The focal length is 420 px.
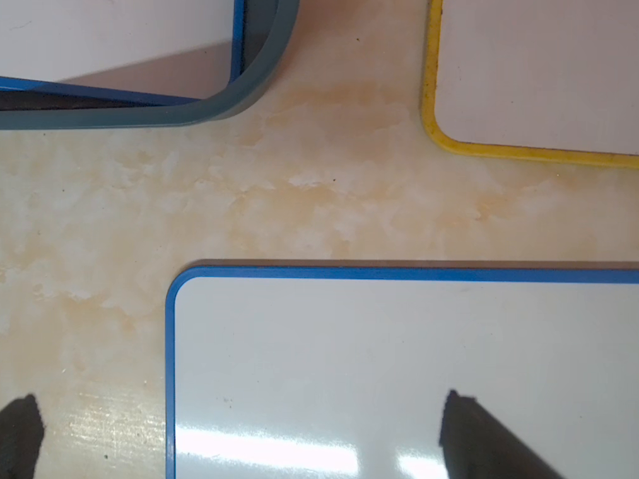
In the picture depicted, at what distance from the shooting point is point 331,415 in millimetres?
241

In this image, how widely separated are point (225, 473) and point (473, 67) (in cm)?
24.1

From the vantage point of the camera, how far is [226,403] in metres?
0.241

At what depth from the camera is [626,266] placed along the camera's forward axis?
0.791ft

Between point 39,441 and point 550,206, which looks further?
point 550,206

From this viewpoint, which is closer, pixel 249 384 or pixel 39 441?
pixel 39 441

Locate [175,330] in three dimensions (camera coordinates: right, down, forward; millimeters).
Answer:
(-83, 49, 238)

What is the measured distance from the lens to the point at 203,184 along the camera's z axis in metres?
0.235

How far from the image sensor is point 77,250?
23.6cm

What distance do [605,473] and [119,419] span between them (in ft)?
0.812

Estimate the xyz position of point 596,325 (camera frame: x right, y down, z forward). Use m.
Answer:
(0.129, 0.036, 0.242)

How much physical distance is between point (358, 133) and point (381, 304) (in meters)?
0.085

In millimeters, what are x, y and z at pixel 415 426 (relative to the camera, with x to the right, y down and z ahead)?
(45, 87, 242)

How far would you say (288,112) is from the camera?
233mm

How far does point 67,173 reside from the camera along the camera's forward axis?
0.767ft

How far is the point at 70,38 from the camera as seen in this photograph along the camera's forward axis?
0.220 metres

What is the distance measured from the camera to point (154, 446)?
0.242 m

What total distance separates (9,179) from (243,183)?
0.153m

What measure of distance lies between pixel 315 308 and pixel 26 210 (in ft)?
0.610

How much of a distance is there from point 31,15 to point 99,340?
190 millimetres
